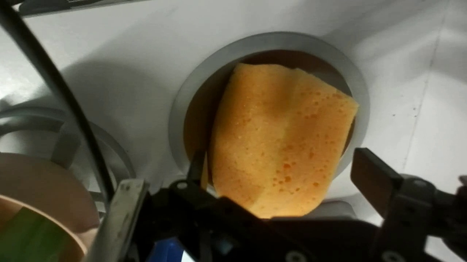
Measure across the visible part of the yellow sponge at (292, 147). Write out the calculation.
Real span ≈ 9.7 cm
Opposite edges: (215, 117), (337, 166)
Span in the image = sqrt((337 - 215)^2 + (166 - 117)^2) = 131 px
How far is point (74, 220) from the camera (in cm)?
16.1
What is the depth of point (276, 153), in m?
0.182
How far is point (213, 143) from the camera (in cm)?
20.9
